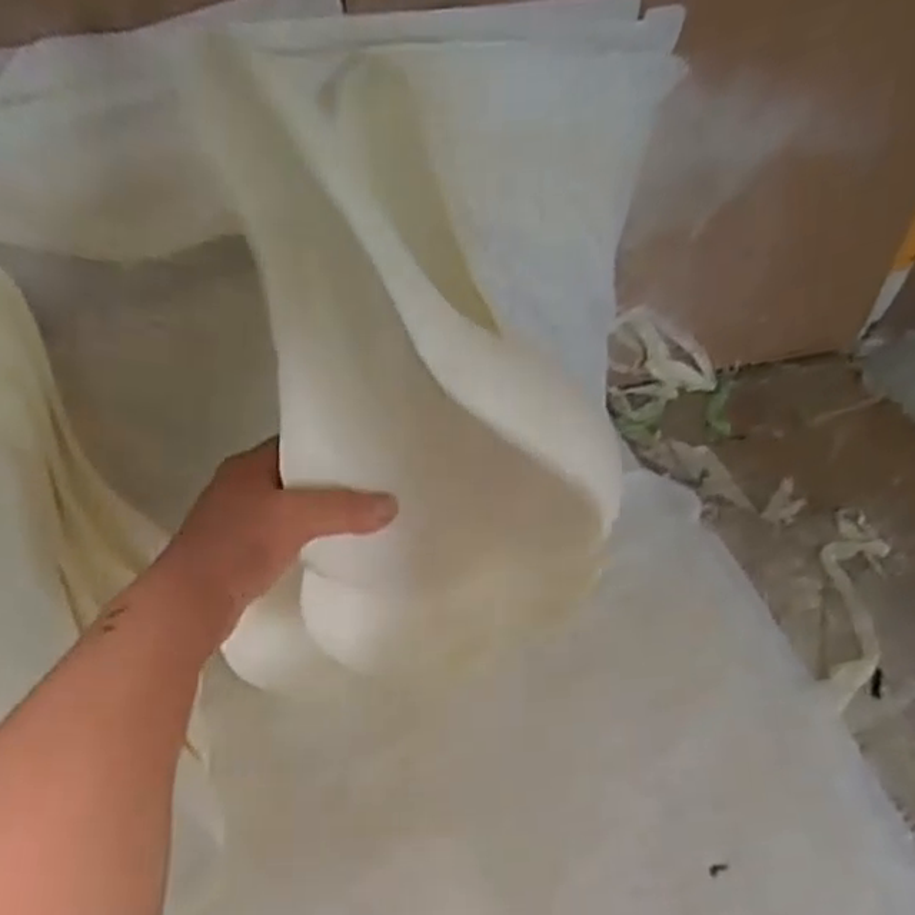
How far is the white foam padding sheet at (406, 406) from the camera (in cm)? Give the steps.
Edges: (382, 61), (418, 669)
Actual size ≈ 29.7 cm
Size in pixels = √((418 − 382)² + (669 − 61)²) = 609 px
Focal length ≈ 930 px
Depth = focal length × actual size / size in pixels = 930 × 29.7 / 609 = 45.4 cm
